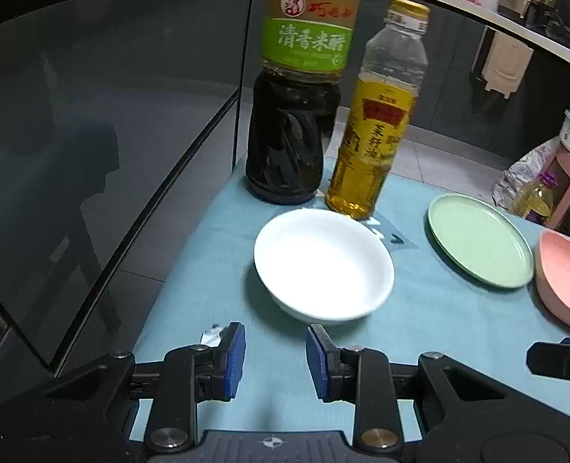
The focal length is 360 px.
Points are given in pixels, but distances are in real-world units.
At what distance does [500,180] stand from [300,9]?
5.199ft

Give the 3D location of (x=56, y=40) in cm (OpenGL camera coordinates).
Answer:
(-16.9, 14.7, -20.3)

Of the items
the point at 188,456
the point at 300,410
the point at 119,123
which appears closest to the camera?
the point at 188,456

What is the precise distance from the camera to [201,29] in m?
0.484

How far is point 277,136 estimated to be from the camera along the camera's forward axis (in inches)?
12.58

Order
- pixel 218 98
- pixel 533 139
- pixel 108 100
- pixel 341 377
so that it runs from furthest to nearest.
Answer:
pixel 533 139
pixel 218 98
pixel 108 100
pixel 341 377

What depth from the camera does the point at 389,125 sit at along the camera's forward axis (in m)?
0.295

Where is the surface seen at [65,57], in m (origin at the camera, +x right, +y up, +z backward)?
(-0.171, 0.140, -0.222)

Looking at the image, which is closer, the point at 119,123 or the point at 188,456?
the point at 188,456

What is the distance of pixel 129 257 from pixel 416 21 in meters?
0.420

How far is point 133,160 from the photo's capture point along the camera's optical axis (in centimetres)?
40.4

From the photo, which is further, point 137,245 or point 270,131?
point 137,245

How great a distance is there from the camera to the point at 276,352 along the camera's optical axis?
0.814 ft

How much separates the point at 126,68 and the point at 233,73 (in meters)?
0.449

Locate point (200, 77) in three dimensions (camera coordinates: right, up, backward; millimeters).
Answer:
(-137, 257, -550)

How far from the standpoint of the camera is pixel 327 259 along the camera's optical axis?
0.300 m

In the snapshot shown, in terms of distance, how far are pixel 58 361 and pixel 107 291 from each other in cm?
11.4

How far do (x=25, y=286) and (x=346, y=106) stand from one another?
5.357 feet

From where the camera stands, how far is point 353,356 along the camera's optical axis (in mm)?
105

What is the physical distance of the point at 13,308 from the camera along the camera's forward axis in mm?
225

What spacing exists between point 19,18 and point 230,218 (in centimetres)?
25.7

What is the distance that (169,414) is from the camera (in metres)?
0.066

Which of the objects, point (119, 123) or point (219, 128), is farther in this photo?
point (219, 128)
